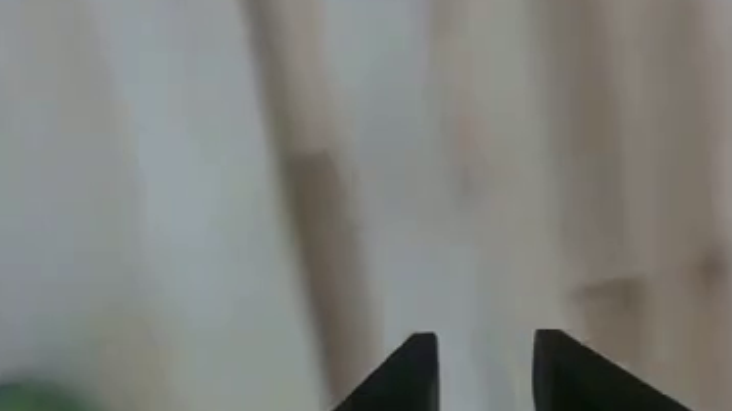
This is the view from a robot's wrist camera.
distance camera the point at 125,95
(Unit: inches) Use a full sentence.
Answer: Seen from the camera, the point at 125,95 lies at a depth of 10.0 in.
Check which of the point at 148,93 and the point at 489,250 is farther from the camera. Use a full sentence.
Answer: Of the point at 148,93 and the point at 489,250, the more remote from the camera is the point at 489,250.
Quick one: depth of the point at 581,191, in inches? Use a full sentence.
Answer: From the viewpoint of this photo, the point at 581,191 is 12.0 in away.
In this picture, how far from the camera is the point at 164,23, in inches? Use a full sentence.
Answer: The distance from the camera to the point at 164,23 is 9.9 in.
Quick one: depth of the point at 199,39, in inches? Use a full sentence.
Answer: The camera sees the point at 199,39 at a depth of 9.9 in.
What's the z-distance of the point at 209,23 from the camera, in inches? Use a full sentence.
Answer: In this image, the depth of the point at 209,23 is roughly 9.9 in.
